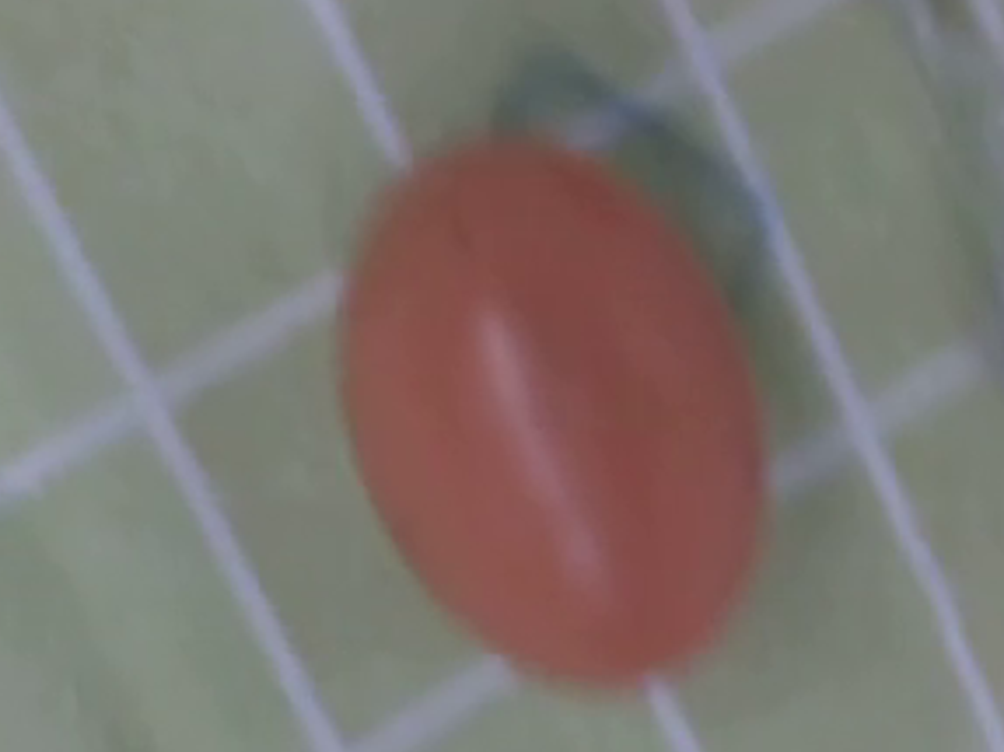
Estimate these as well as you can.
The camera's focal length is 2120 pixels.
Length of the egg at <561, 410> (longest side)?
5.9 centimeters
